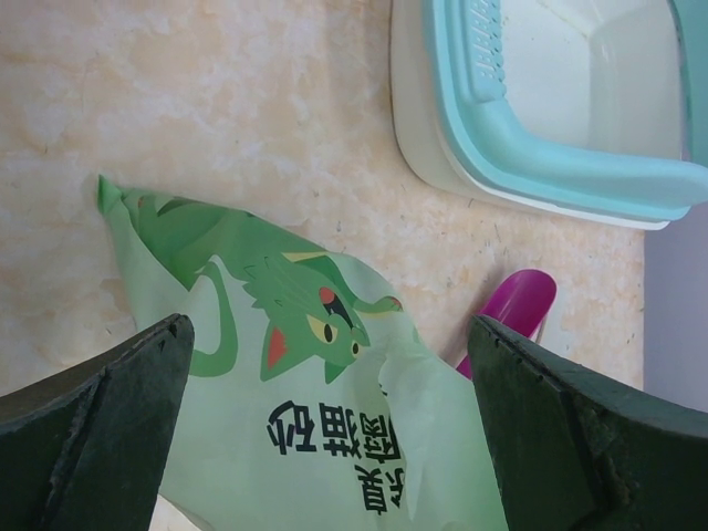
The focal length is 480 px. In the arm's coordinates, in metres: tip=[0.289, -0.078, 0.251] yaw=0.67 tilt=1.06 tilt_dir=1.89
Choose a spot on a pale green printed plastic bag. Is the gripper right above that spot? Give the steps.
Pale green printed plastic bag: at (329, 436)
Where the gripper would land: (220, 321)
Gap right in the image ≈ 0.050 m
Gap up in the image ≈ -0.058 m
Image right, in the arm's axes = (cos(yaw), sin(yaw)) = (cos(0.67), sin(0.67)) = (0.784, 0.621)
Image up, in the arm's axes = (-sin(yaw), cos(yaw)) = (-0.621, 0.784)
Move = gap right · image right + gap up · image up = 0.050 · (0.784, 0.621) + (-0.058) · (-0.621, 0.784) = (0.075, -0.014) m
Target = tip + move = (0.289, -0.078) + (0.075, -0.014) = (0.364, -0.092) m
Length of the move = √(0.075² + (-0.014)²) = 0.076 m
Lined up (within 0.02 m)? 0.076 ≥ 0.02, so no
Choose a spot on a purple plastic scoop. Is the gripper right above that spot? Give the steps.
Purple plastic scoop: at (521, 301)
Where the gripper would land: (220, 321)
Gap right in the image ≈ 0.376 m
Gap up in the image ≈ 0.015 m
Image right, in the arm's axes = (cos(yaw), sin(yaw)) = (cos(0.67), sin(0.67)) = (0.784, 0.621)
Image up, in the arm's axes = (-sin(yaw), cos(yaw)) = (-0.621, 0.784)
Move = gap right · image right + gap up · image up = 0.376 · (0.784, 0.621) + 0.015 · (-0.621, 0.784) = (0.285, 0.245) m
Target = tip + move = (0.289, -0.078) + (0.285, 0.245) = (0.574, 0.167) m
Length of the move = √(0.285² + 0.245²) = 0.376 m
Lined up (within 0.02 m)? 0.376 ≥ 0.02, so no
